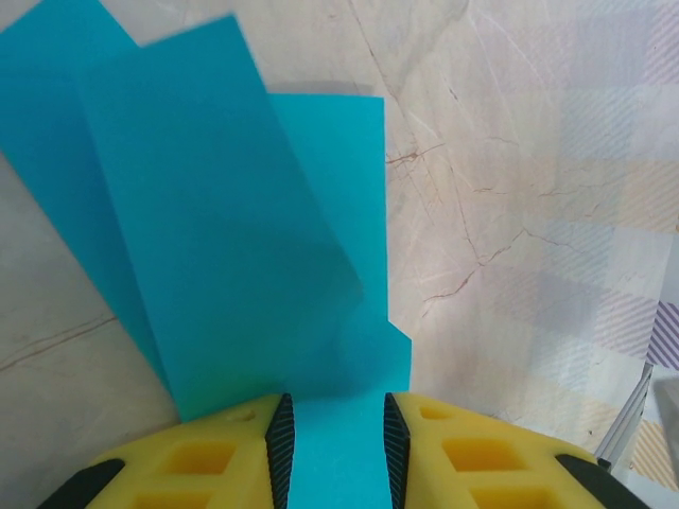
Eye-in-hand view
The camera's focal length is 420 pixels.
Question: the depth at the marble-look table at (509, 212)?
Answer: 16 cm

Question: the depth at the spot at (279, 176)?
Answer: 8 cm

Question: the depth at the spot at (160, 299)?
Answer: 7 cm

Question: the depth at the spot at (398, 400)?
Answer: 8 cm

